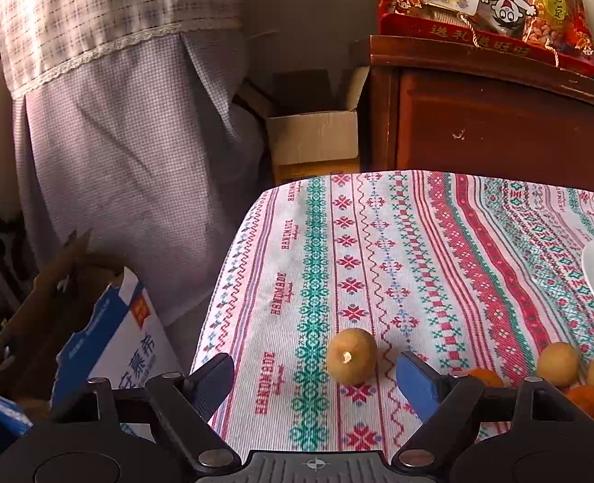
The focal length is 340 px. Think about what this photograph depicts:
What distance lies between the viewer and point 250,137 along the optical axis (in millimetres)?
447

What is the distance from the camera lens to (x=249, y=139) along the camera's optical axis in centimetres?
44.5

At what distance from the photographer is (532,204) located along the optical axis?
32.2 centimetres

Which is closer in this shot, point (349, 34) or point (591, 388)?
point (591, 388)

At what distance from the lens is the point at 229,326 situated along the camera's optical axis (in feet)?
0.688

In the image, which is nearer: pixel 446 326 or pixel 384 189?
pixel 446 326

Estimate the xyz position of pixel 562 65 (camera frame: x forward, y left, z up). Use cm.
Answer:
(39.3, -43.8, 31.7)

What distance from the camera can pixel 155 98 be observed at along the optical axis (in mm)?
356

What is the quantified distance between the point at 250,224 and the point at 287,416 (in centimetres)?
19.6

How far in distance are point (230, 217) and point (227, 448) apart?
0.419 metres

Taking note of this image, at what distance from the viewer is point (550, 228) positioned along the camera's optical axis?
27.7 cm

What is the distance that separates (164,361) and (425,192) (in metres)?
0.404

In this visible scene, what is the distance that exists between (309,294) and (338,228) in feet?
0.299

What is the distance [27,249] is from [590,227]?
0.804m

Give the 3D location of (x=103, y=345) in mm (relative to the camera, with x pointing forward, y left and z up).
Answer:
(315, 211, -106)

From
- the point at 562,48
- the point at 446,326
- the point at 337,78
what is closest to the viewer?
the point at 446,326

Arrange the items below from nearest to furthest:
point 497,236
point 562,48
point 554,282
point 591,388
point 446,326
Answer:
point 591,388, point 446,326, point 554,282, point 497,236, point 562,48

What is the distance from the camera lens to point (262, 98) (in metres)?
0.671

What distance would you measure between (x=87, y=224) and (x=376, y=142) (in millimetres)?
386

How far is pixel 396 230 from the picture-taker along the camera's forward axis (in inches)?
11.62

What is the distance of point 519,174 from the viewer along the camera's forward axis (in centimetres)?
33.0

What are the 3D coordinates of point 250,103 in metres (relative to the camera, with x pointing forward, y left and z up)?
(0.473, 0.070, 0.204)

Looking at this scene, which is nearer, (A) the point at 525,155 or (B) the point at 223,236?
(A) the point at 525,155
